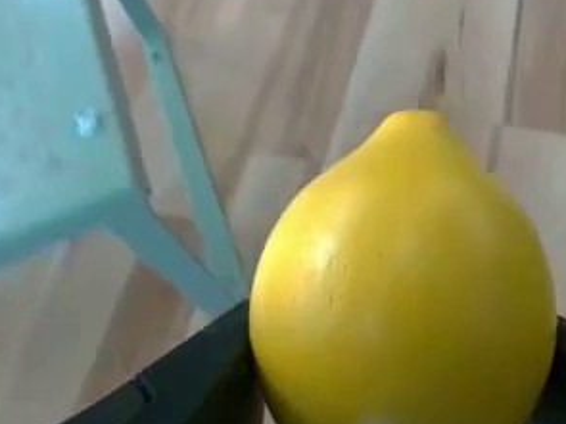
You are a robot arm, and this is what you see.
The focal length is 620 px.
What depth does the camera see the yellow toy lemon @ x=403, y=323 at? Tell me briefly.
Close to 0.074 m.
What distance is there between the yellow toy lemon @ x=403, y=323 and the surface at x=196, y=173? Tell me briefly.
Best guess: 0.303 m.
How far is the surface at x=121, y=400 from me, looking through this camera? Tell me briefly.
The depth is 0.070 m.
Measure the straight-line distance from the surface at x=261, y=317 to the surface at x=12, y=187. Tell me briefly.
Roughly 0.136 m in a straight line.
Find the depth of the surface at x=12, y=187. Tell me briefly.
0.194 m from the camera.
From where this photo was taken, how far away is the surface at x=261, y=317? Tell me briefly.
It's roughly 0.085 m from the lens.
